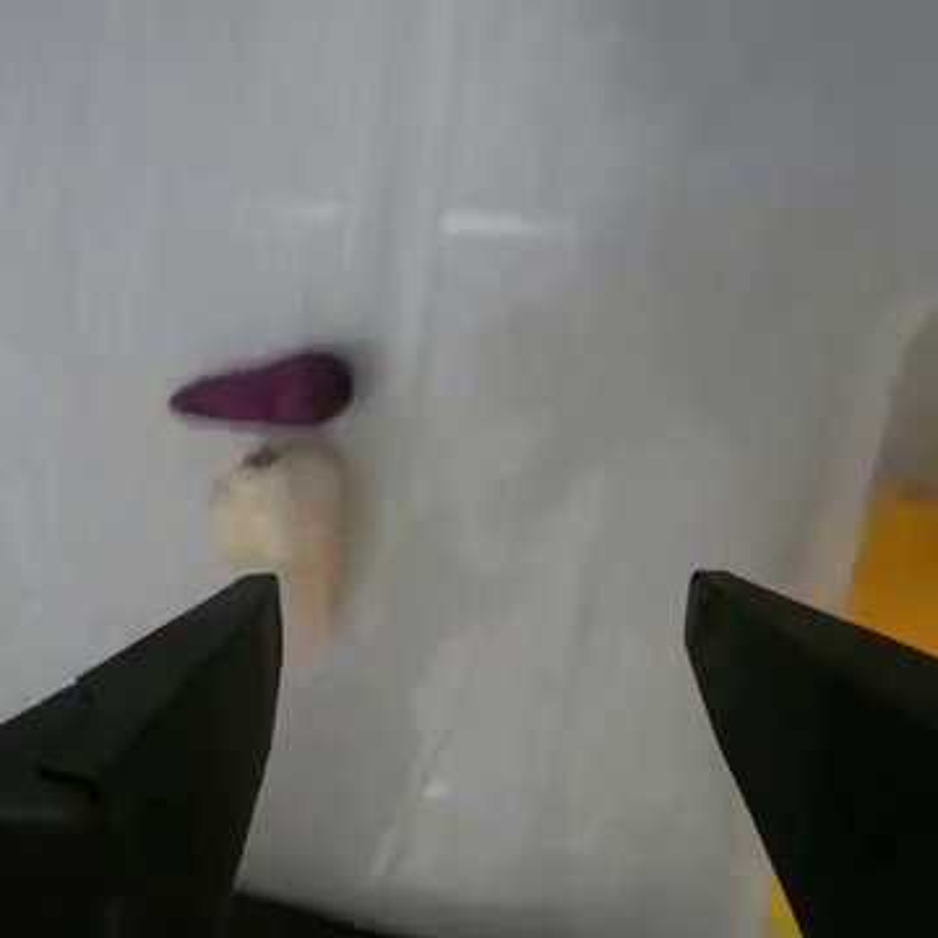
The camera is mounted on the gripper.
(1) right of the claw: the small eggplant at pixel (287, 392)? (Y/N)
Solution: N
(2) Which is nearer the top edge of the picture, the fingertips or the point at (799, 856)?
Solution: The fingertips are nearer the top of the picture than the point at (799, 856).
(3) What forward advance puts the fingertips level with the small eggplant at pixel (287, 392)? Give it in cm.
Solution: To be level with the small eggplant at pixel (287, 392), the gripper must still advance 13.5 centimetres.
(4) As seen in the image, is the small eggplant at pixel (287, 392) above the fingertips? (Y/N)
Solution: Y.
